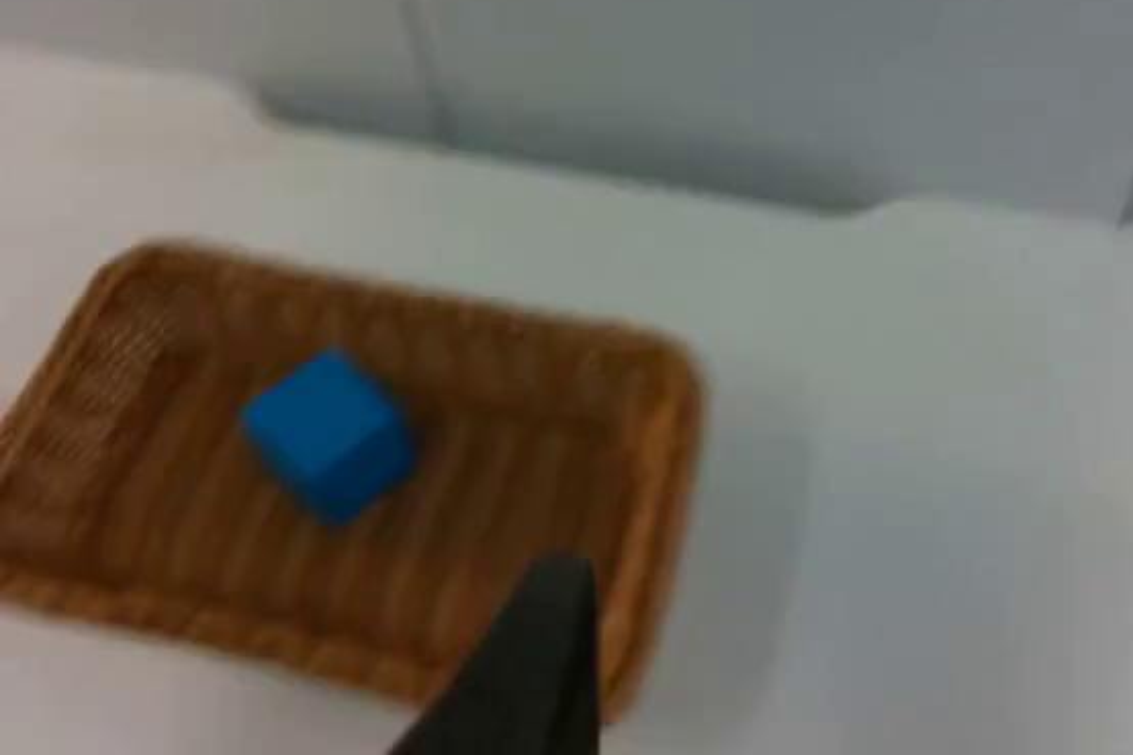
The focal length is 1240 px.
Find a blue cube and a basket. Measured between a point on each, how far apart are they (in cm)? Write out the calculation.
Blue cube: at (328, 432), depth ~ 54.1 cm
Basket: at (665, 449), depth ~ 53.8 cm
Difference across the image ~ 14.6 cm
Depth difference = 54.1 - 53.8 = 0.3 cm
Total distance = sqrt(difference across the image**2 + depth difference**2) = sqrt(14.6**2 + 0.3**2) = 14.6 cm
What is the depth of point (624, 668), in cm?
48.3
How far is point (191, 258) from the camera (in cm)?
60.9
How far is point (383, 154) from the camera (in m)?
0.754
